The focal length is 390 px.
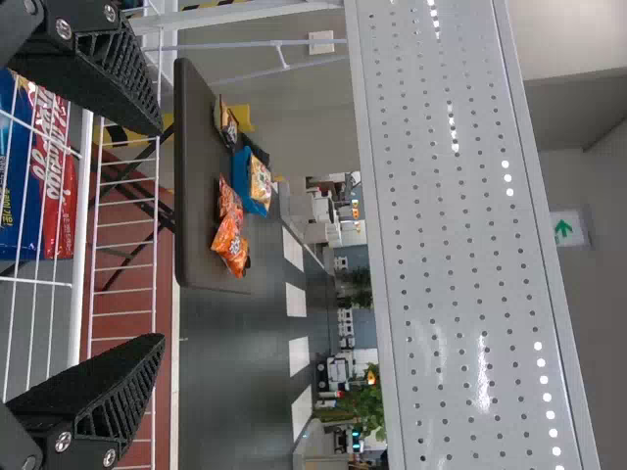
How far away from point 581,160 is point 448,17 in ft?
7.479

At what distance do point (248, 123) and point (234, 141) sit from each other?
0.263 meters

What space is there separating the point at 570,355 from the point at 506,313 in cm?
6.7

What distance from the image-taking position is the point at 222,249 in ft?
4.378

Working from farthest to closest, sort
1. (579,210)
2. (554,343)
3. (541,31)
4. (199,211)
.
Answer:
(579,210) → (541,31) → (199,211) → (554,343)

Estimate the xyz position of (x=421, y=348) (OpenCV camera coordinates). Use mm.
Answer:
(104, 116, 387)

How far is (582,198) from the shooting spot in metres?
2.218

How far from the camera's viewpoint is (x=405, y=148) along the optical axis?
1.419 ft

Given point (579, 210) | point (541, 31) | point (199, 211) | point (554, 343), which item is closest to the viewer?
point (554, 343)

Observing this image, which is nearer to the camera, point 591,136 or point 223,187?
point 223,187

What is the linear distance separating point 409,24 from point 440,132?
0.145 m

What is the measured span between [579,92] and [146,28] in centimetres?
192.0

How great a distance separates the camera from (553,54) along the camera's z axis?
1674mm

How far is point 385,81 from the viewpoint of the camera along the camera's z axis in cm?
45.1

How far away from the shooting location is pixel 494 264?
0.395 metres

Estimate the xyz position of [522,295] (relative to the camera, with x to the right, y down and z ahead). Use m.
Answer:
(0.205, 0.063, 0.385)

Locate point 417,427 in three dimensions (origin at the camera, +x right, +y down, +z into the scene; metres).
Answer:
(0.097, 0.189, 0.372)

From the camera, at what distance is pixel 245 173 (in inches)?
62.70

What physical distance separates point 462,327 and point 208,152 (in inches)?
47.50

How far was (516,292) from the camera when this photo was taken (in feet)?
1.268

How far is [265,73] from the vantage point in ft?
5.855

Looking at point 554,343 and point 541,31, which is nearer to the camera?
point 554,343
